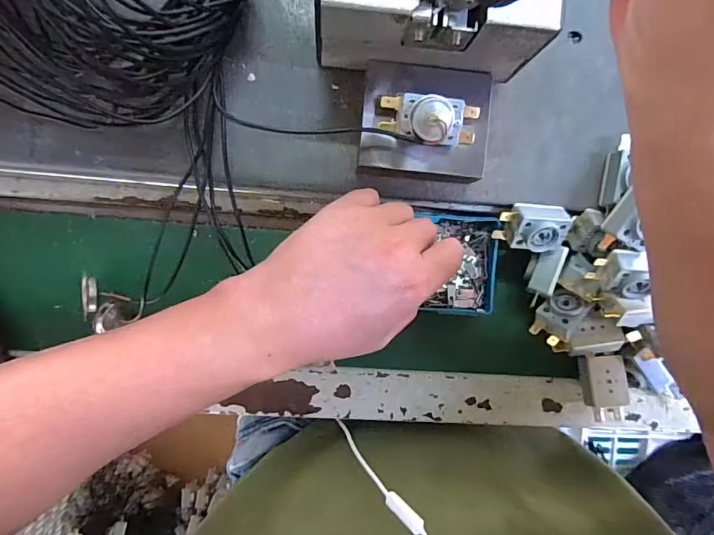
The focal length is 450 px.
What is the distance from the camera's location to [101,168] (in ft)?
0.966

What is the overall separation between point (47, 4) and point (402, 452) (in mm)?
371

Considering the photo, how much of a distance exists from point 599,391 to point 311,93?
0.301m

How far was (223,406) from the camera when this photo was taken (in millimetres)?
337

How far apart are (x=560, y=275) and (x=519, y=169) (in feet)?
0.269

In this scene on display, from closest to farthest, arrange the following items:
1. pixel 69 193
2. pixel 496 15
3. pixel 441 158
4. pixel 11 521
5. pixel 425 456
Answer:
1. pixel 11 521
2. pixel 496 15
3. pixel 441 158
4. pixel 69 193
5. pixel 425 456

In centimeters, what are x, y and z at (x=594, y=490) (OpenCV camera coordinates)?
(17.2, 16.2, 32.6)

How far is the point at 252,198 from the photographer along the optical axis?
0.329m

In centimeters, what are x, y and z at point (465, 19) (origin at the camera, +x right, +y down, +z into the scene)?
(5.7, -13.0, 23.5)

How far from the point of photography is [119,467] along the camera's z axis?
0.911 m

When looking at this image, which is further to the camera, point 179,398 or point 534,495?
point 534,495

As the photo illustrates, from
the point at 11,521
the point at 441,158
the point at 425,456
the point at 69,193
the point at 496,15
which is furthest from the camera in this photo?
the point at 425,456

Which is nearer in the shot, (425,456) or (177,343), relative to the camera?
(177,343)

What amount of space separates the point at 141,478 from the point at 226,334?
35.38 inches

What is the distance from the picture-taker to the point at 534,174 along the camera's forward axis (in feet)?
1.042

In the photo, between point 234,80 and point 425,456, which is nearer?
point 234,80

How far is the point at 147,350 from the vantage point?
0.206 metres

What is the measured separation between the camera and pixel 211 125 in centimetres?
29.0

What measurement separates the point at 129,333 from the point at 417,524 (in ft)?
0.569

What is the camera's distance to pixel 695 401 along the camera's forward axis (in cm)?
25.0

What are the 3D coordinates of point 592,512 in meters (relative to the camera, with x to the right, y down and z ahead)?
(0.160, 0.166, 0.306)

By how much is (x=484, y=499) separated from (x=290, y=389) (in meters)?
0.163

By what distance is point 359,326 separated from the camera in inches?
9.42
